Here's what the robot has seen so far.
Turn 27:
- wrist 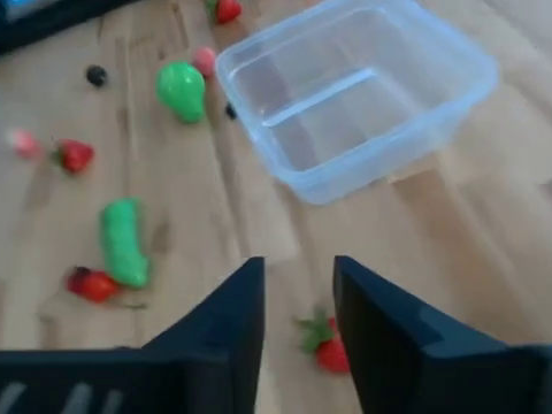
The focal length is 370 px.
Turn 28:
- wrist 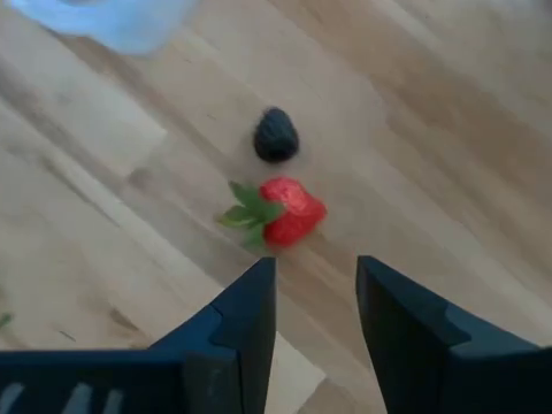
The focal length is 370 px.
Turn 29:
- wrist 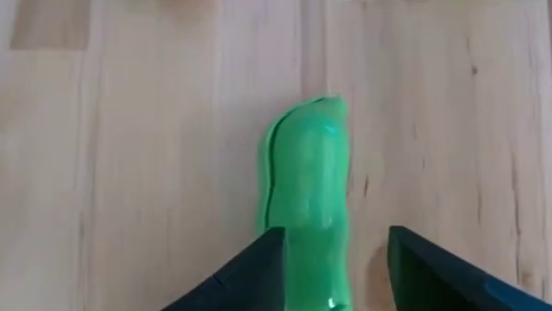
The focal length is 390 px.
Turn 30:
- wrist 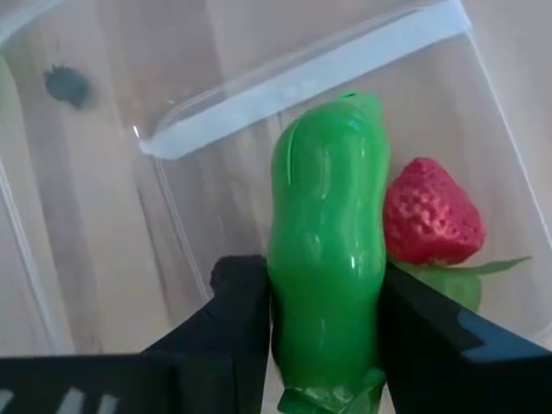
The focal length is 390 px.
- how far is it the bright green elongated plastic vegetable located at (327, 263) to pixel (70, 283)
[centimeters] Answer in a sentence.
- It comes to 12.3 centimeters.
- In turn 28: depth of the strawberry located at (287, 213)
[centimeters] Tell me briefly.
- Looks like 17.5 centimeters.
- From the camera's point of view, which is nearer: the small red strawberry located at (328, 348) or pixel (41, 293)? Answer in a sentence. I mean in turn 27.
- The closer one is the small red strawberry located at (328, 348).
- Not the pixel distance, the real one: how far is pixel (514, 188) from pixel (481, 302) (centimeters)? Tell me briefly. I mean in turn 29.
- 9.5 centimeters
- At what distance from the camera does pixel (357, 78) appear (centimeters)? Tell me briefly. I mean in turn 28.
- Looks like 20.2 centimeters.
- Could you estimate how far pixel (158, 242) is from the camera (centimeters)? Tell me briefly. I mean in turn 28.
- Roughly 20.1 centimeters.
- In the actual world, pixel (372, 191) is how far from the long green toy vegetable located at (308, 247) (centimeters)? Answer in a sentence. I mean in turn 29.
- That's roughly 4.2 centimeters.
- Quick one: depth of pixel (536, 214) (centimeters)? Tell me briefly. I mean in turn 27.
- Close to 26.6 centimeters.
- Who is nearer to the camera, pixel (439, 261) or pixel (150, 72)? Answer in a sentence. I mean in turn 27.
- I'd say pixel (439, 261).
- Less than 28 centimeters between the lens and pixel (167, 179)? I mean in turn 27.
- No
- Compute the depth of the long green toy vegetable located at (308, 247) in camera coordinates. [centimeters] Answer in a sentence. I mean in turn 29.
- I'd estimate 11.2 centimeters.
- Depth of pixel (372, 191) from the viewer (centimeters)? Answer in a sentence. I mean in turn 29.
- Pixel (372, 191) sits about 14.1 centimeters away.
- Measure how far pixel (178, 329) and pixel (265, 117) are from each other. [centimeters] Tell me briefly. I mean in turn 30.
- Close to 9.2 centimeters.
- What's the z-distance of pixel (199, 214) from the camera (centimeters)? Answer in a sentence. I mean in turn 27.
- Pixel (199, 214) sits about 32.9 centimeters away.
